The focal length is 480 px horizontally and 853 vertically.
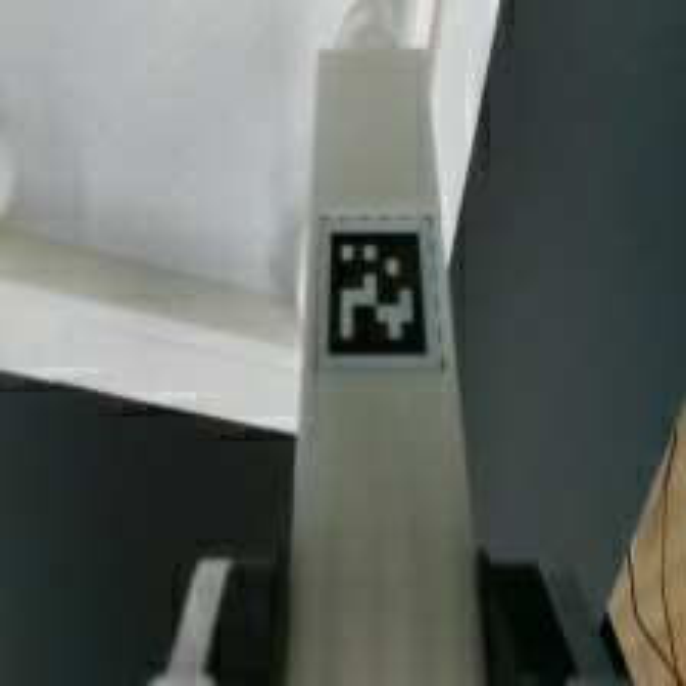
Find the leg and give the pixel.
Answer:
(384, 369)

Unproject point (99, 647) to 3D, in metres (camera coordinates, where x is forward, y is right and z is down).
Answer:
(0.325, -0.166, 0.117)

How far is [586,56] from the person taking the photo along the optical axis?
221mm

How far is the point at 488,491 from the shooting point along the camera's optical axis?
0.30m

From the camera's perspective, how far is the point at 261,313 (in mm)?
234

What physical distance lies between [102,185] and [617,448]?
0.30m

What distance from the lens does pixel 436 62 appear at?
0.19m

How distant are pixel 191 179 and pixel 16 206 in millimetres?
81

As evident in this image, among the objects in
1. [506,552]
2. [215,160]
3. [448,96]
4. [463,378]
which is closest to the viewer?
[448,96]

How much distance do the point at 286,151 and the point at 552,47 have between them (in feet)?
0.41

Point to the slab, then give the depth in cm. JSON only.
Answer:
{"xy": [139, 277], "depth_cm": 22.8}

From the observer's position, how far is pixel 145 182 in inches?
8.83

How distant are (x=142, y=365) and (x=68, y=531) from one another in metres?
0.11

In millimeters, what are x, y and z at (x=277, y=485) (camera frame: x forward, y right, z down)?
(289, -42, 50)

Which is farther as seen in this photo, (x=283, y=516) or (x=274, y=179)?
(x=283, y=516)

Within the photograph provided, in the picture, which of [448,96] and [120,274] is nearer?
[448,96]

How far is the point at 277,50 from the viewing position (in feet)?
0.69

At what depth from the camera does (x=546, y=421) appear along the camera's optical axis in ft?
0.94

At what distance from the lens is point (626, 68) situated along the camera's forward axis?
0.733 feet
